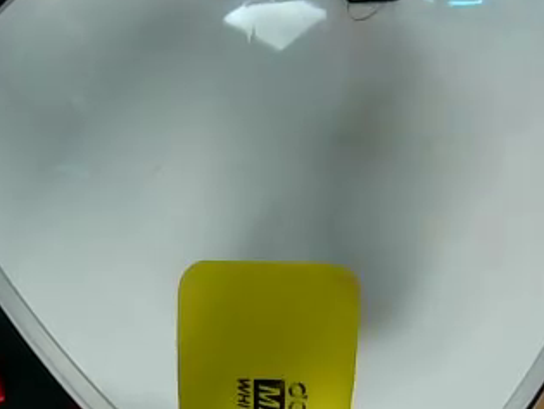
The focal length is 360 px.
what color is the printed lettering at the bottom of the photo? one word Black
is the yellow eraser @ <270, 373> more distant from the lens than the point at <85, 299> No.
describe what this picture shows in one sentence A yellow rounded block with black printing, probably a whiteboard eraser, is against a glossy whitish surface with soft shadows and reflections.
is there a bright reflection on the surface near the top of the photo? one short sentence Yes, there's a bright white reflection near the top.
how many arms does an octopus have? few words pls Eight arms
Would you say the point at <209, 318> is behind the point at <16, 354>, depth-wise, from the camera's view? No.
